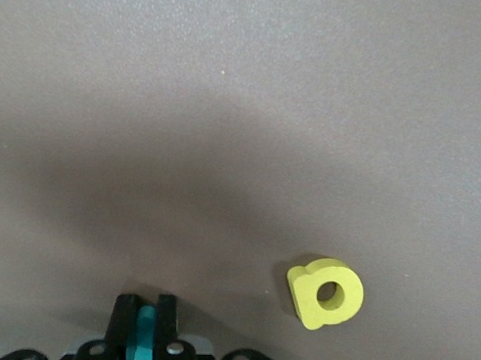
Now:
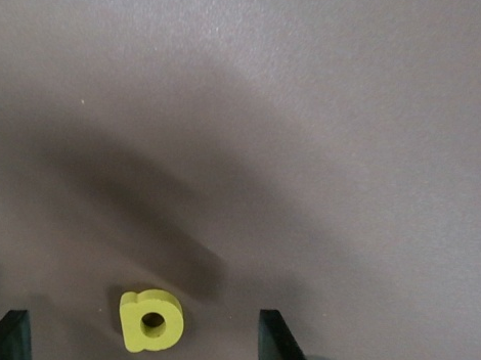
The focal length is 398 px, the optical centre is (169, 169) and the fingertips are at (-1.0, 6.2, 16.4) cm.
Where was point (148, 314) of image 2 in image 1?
[323, 285]
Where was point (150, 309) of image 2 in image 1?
[326, 278]
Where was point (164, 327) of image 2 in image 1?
[342, 296]
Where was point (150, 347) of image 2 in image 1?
[331, 320]
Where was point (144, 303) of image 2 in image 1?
[318, 273]
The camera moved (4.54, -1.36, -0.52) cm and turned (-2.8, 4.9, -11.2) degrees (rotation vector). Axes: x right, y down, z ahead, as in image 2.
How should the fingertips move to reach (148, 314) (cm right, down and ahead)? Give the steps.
Match in image 1: (323, 285)
Lens distortion: small
Without the rotation = (323, 285) rotated by (2.8, -4.9, 11.2) degrees = (261, 285)
Disparity in x = 261 - 148 = 113 px
Pixels from centre = 261 - 169 = 92 px
Depth = (focal length * move right - pixels from centre * move ahead) / disparity = (398 * 4.54 - 92 * (-0.52)) / 113 = (1806.92 - (-47.84)) / 113 = 1854.76 / 113 = 16.4 cm
Right of the camera = (x - centre x) * depth / focal length = (148 - 169) * 16.4 / 398 = -0.9 cm
Down from the camera = (y - centre y) * depth / focal length = (314 - 169) * 16.4 / 398 = 6.0 cm
From the fingertips = (right, down, depth) - fingertips = (-0.9, 6.0, 16.4) - (-1.0, 6.2, 16.4) = (0.1, -0.2, 0.0) cm
Is that point where the fingertips would close? yes
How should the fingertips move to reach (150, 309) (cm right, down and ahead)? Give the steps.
Match in image 1: (326, 278)
Lens distortion: small
Without the rotation = (326, 278) rotated by (2.8, -4.9, 11.2) degrees = (265, 279)
Disparity in x = 265 - 150 = 115 px
Pixels from centre = 265 - 169 = 96 px
Depth = (focal length * move right - pixels from centre * move ahead) / disparity = (398 * 4.54 - 96 * (-0.52)) / 115 = (1806.92 - (-49.92)) / 115 = 1856.84 / 115 = 16.1 cm
Right of the camera = (x - centre x) * depth / focal length = (150 - 169) * 16.1 / 398 = -0.8 cm
Down from the camera = (y - centre y) * depth / focal length = (309 - 169) * 16.1 / 398 = 5.7 cm
From the fingertips = (right, down, depth) - fingertips = (-0.8, 5.7, 16.1) - (-1.0, 6.2, 16.4) = (0.2, -0.5, -0.3) cm
Is that point where the fingertips would close? yes
